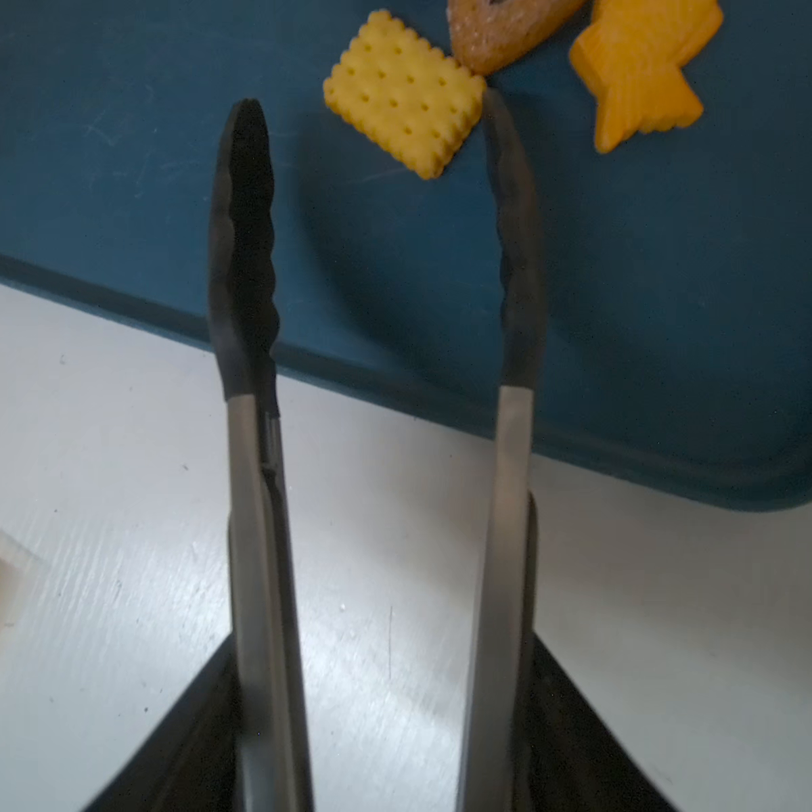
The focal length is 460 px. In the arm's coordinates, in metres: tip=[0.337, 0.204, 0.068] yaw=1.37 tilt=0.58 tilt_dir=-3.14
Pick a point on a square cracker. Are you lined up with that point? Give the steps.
Square cracker: at (405, 95)
Where the gripper would land: (396, 580)
Error right in the image ≈ 0.004 m
Error up in the image ≈ 0.146 m
Image right, in the arm's axes = (cos(yaw), sin(yaw)) = (cos(1.37), sin(1.37)) = (0.199, 0.980)
Image up, in the arm's axes = (-sin(yaw), cos(yaw)) = (-0.980, 0.199)
Move = error right × image right + error up × image up = 0.004 × (0.199, 0.980) + 0.146 × (-0.980, 0.199) = (-0.142, 0.033) m
Target = tip + move = (0.337, 0.204) + (-0.142, 0.033) = (0.195, 0.237) m
Length of the move = √((-0.142)² + 0.033²) = 0.146 m
Lined up (within 0.02 m)? 0.146 ≥ 0.02, so no
